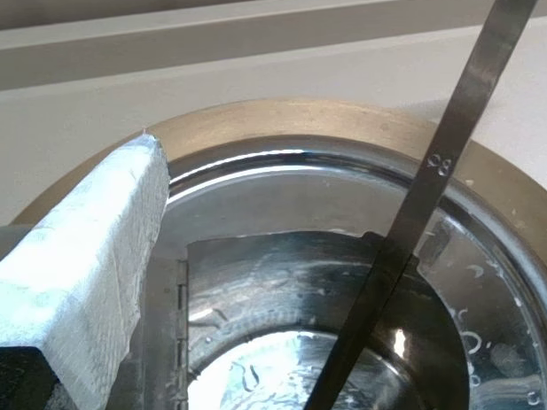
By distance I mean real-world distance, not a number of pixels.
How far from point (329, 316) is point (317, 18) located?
0.175 meters

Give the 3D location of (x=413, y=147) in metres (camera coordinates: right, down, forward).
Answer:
(0.072, -0.029, 0.288)

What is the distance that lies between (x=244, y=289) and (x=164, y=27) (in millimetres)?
154

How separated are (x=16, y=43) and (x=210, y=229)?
14.9cm

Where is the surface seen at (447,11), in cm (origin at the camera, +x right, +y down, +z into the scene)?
(10.7, -11.9, 34.0)

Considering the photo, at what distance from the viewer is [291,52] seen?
1.117 ft

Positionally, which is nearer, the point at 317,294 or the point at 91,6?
the point at 317,294

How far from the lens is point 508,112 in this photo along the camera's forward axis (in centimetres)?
30.9

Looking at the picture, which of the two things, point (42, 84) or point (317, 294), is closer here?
point (317, 294)

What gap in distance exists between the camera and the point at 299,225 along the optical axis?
272mm

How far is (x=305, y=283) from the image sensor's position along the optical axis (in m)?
0.256

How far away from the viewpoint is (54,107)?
322 millimetres

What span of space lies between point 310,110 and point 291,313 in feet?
0.368

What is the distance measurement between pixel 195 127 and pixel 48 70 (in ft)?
0.301

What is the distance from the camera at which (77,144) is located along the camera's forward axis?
1.008ft

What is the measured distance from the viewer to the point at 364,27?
337mm

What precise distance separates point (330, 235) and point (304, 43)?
132mm

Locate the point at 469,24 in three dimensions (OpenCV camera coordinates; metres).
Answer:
(0.124, -0.114, 0.348)

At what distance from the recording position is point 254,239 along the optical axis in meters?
0.268

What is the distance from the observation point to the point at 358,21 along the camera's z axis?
335 millimetres
